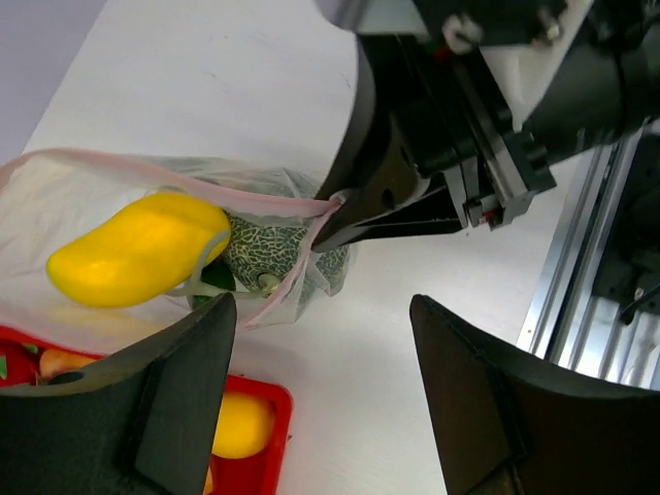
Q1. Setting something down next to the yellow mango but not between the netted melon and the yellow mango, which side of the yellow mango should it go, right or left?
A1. Left

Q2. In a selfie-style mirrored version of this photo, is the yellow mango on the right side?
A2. Yes

